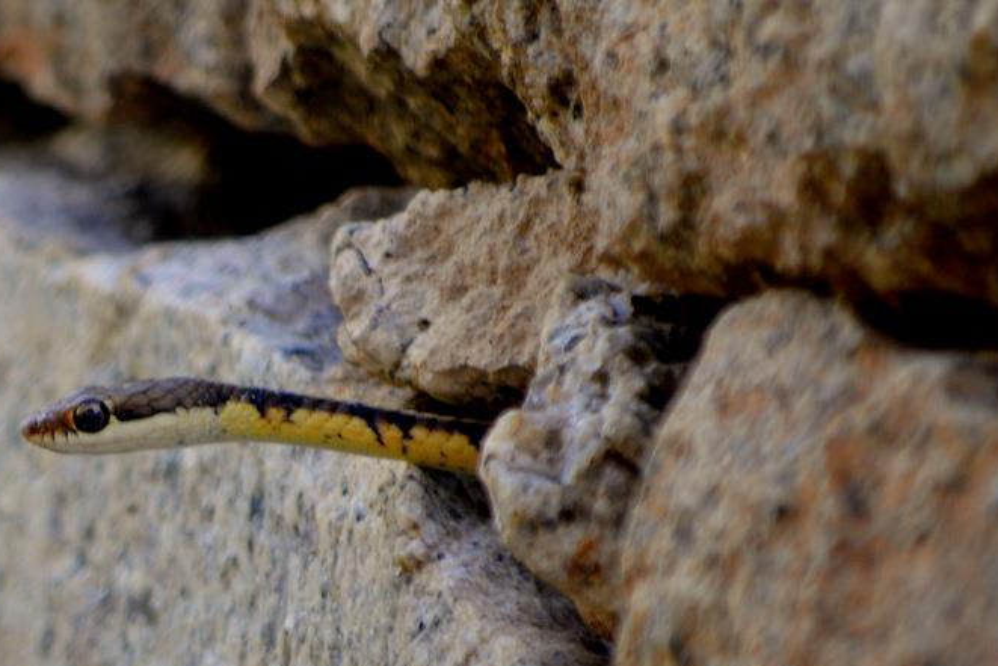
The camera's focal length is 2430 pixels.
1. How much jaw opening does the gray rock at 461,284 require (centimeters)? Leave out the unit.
3.1
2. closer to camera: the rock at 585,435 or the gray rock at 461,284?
rock
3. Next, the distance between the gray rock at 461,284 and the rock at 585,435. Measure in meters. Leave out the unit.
0.046
